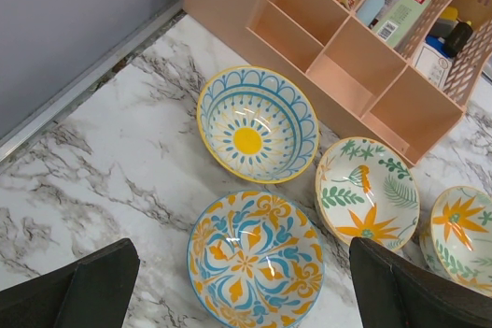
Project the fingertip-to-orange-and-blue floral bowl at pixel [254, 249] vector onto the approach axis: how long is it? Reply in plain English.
The orange-and-blue floral bowl at pixel [254, 249] is 4.3 inches ahead.
